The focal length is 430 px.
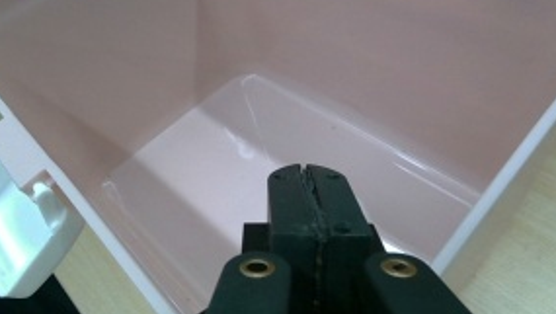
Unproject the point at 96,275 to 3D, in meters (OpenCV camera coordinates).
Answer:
(-0.102, 0.067, 0.233)

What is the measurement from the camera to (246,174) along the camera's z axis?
262 millimetres

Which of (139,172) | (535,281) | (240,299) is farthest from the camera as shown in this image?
(139,172)

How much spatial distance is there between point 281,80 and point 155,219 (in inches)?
5.10

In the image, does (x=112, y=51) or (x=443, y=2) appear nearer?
(x=443, y=2)

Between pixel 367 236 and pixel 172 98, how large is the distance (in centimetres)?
23.5

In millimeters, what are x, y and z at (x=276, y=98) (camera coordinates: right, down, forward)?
(-1, -41, 300)

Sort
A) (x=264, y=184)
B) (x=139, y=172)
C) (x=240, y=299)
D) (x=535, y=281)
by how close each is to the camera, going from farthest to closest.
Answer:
1. (x=139, y=172)
2. (x=264, y=184)
3. (x=535, y=281)
4. (x=240, y=299)

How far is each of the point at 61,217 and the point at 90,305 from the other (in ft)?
0.425

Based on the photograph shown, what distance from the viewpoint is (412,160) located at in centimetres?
24.7

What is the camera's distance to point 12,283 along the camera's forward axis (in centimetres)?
11.5

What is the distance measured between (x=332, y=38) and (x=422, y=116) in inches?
2.55

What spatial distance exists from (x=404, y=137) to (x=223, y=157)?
0.369ft

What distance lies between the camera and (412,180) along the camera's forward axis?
240 mm

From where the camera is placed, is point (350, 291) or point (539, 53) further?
point (539, 53)

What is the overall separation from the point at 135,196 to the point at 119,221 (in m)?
0.019

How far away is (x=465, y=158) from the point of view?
224 millimetres

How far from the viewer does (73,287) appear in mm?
230

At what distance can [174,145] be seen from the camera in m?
0.287

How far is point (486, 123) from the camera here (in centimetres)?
19.9

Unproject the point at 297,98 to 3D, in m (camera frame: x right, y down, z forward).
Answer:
(0.013, -0.040, 0.295)

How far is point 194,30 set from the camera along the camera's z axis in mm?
274

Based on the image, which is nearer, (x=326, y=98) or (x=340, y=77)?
(x=340, y=77)
